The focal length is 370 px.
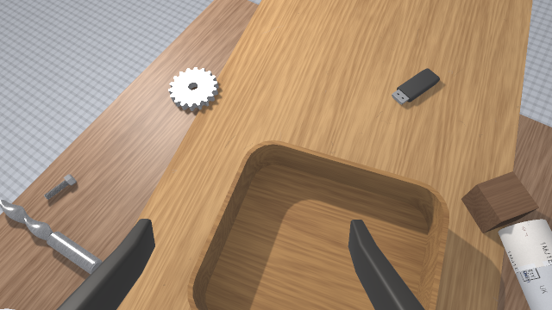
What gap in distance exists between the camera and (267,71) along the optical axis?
38.7 cm

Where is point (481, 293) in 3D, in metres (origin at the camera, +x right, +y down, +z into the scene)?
(0.154, 0.104, 0.278)

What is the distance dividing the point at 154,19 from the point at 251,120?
3.680ft

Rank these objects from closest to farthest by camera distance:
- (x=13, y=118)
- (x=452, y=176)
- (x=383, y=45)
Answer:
1. (x=452, y=176)
2. (x=383, y=45)
3. (x=13, y=118)

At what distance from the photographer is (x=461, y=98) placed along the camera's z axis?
1.175 ft

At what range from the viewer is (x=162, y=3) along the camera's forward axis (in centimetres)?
134.3

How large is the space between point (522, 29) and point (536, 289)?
278 millimetres

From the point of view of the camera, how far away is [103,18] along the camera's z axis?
132.4 centimetres

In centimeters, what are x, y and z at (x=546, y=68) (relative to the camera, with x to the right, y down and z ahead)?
(81.3, -26.1, 111.3)

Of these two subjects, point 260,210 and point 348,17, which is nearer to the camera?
point 260,210

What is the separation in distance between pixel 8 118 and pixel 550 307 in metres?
1.368

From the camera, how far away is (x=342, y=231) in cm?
30.2

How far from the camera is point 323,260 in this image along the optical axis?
0.293 meters

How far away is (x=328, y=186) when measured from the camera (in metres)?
0.321

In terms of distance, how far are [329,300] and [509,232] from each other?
14.3 cm

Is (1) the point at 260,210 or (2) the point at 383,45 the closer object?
(1) the point at 260,210

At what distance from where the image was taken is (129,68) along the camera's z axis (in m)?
1.208
